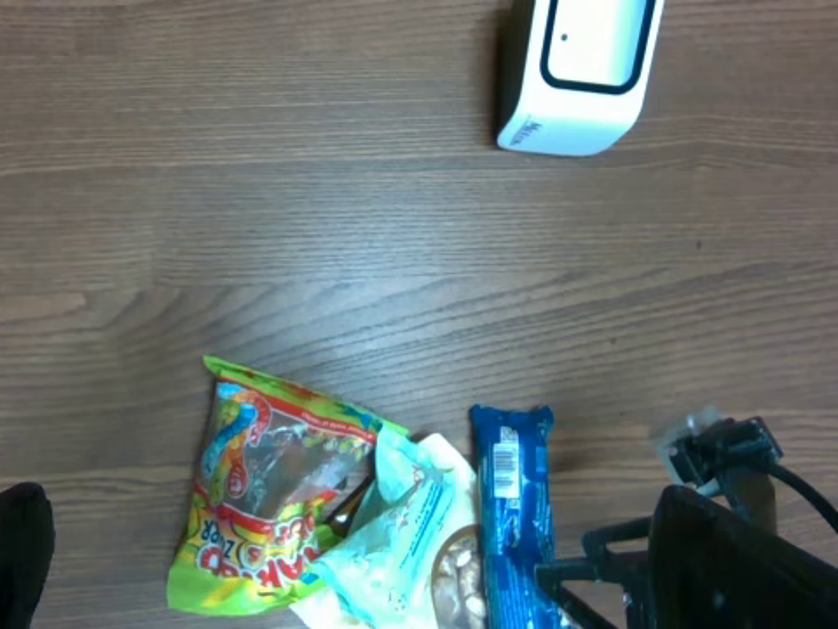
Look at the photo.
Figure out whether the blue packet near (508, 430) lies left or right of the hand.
right
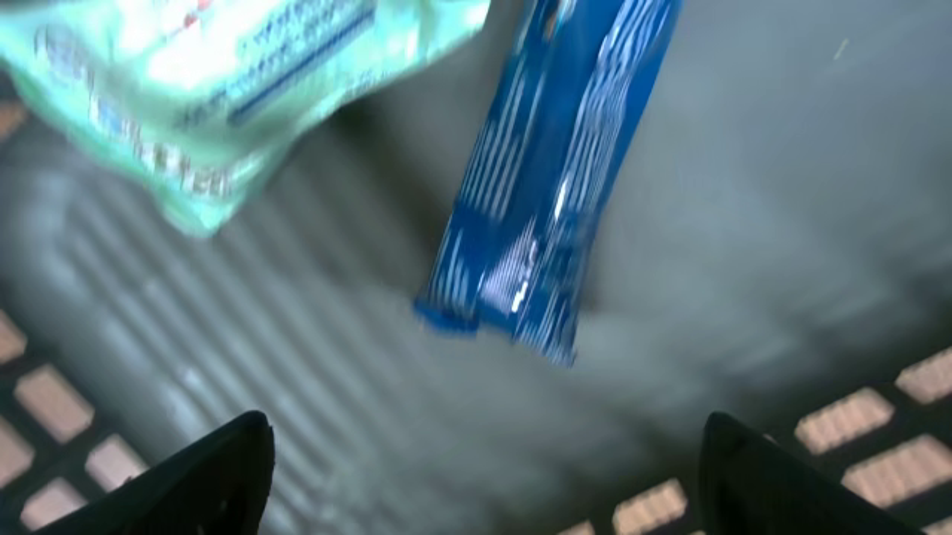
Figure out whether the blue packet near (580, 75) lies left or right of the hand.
right
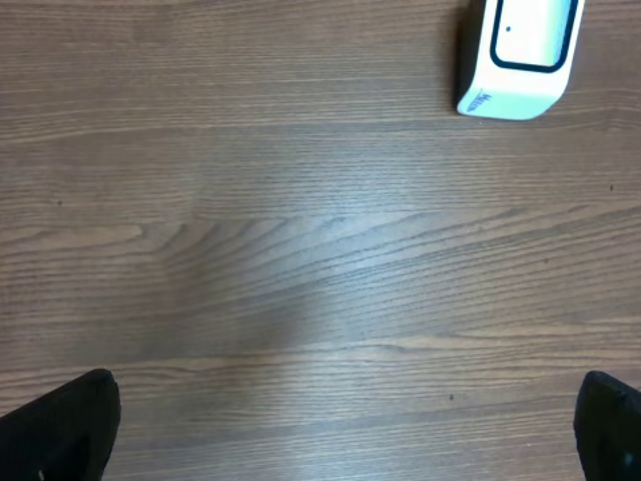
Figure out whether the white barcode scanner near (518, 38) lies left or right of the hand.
right
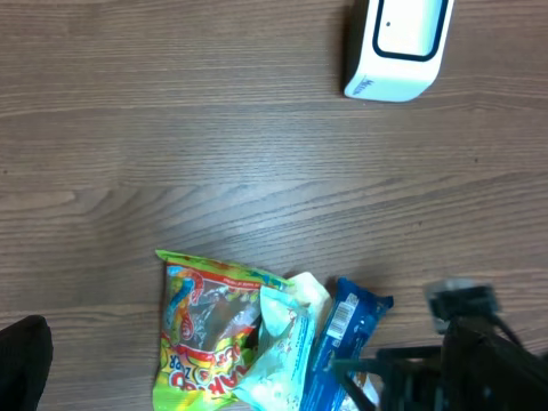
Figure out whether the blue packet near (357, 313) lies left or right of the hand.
right
